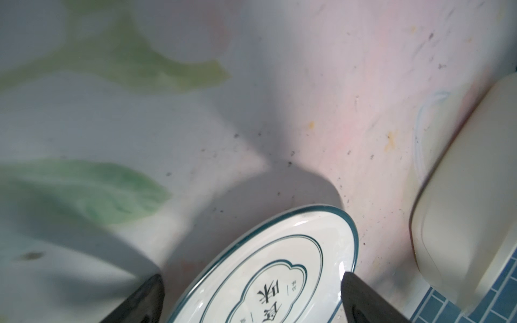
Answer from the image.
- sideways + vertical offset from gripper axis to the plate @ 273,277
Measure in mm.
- Right 15 millimetres, then down 40 millimetres
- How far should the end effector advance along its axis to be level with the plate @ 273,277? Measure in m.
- 0.027 metres
